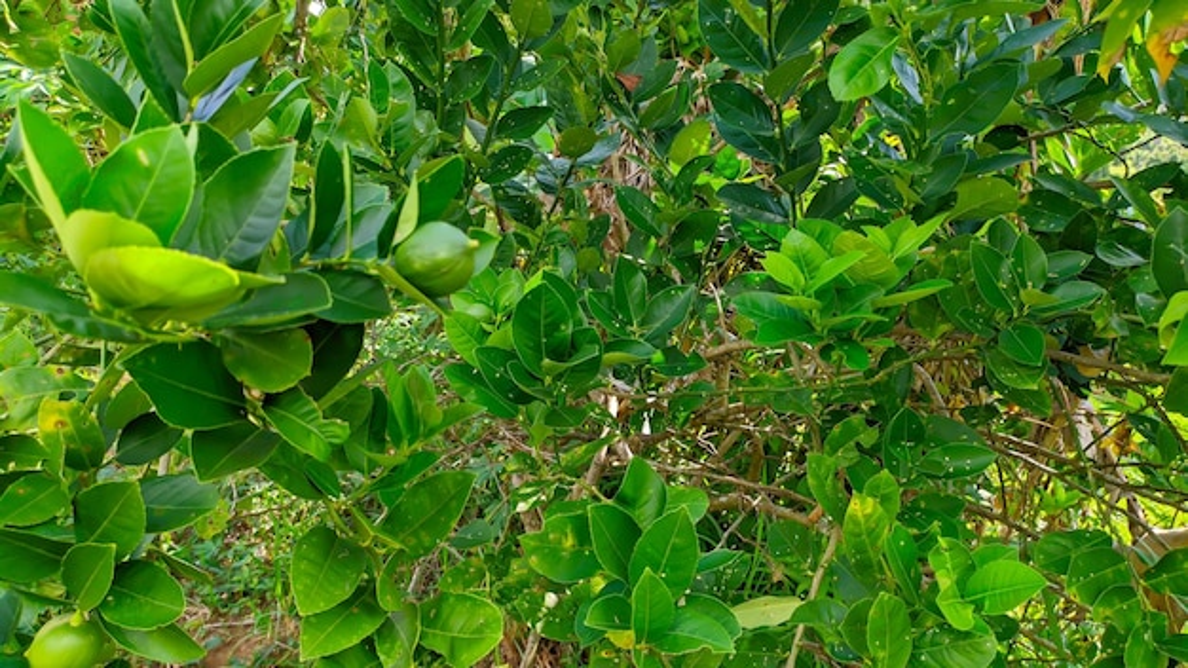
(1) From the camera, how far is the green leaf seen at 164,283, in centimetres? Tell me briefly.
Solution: The green leaf seen at 164,283 is at a depth of 52.7 cm.
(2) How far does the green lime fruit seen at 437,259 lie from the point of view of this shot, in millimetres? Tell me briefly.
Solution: The green lime fruit seen at 437,259 appears at a camera distance of 621 mm.
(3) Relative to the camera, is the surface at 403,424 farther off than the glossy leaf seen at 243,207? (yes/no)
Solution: Yes
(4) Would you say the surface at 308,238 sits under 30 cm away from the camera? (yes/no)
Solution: No
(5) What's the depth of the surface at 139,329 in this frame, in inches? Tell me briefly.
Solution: The estimated depth of the surface at 139,329 from the camera is 22.0 in.
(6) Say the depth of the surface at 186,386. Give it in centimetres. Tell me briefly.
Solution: The depth of the surface at 186,386 is 64.8 cm.
